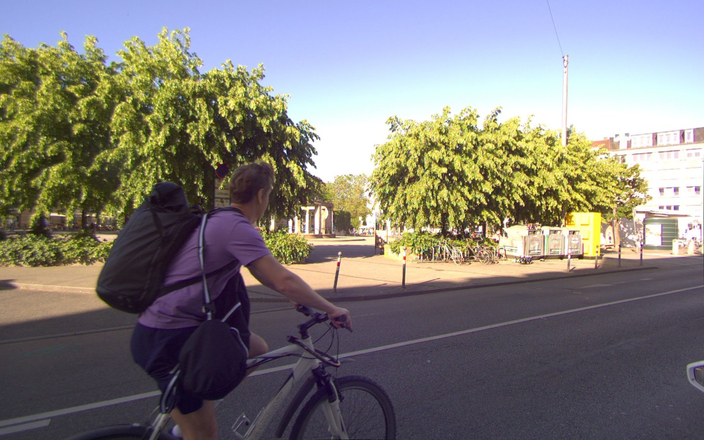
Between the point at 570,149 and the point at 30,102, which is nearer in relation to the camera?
the point at 30,102

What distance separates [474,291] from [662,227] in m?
32.0

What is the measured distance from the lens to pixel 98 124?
12121 mm

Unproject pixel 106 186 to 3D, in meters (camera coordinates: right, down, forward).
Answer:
(-8.40, -1.16, 12.20)

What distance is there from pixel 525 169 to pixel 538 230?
313 cm

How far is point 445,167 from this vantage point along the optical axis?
652 inches

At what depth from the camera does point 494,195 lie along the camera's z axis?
687 inches

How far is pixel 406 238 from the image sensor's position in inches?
640

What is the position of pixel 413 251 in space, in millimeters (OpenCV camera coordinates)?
(2563, 1207, 15812)

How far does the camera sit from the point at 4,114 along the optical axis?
37.0ft

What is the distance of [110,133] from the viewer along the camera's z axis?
12.1 meters

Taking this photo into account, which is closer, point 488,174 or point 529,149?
point 488,174

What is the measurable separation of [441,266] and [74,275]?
1162 cm

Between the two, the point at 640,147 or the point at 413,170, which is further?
the point at 640,147

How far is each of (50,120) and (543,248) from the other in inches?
794

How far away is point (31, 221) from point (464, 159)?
16845mm

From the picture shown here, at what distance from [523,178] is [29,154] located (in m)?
19.4

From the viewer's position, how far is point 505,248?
1763 cm

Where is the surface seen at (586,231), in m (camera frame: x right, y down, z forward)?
(12.51, 0.48, 19.53)

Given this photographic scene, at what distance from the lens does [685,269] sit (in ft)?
46.3

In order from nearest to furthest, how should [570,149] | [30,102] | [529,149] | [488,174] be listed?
[30,102] < [488,174] < [529,149] < [570,149]

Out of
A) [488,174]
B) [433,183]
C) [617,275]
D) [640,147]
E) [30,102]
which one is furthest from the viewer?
[640,147]

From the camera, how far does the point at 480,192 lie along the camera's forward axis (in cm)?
1623
